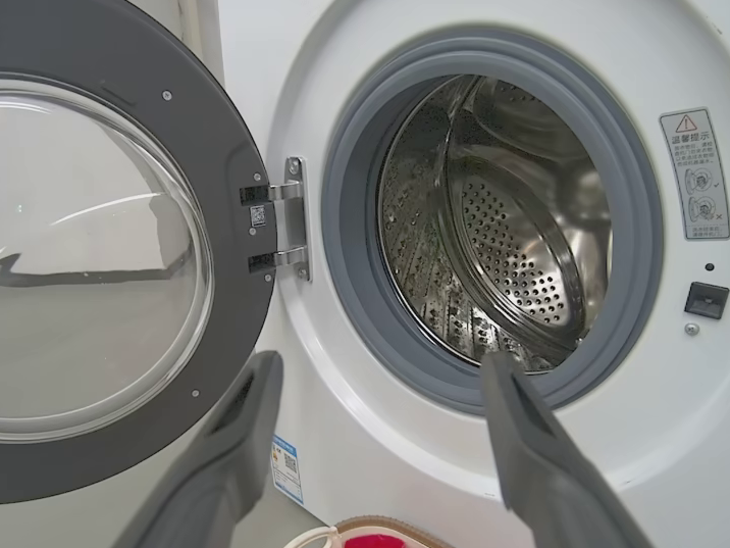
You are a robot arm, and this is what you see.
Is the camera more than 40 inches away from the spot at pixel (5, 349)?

no

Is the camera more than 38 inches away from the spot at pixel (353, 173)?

no

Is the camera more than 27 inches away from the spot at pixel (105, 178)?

no

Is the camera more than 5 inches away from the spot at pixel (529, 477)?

no

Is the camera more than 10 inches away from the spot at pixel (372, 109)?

yes

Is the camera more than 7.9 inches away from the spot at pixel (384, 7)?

yes

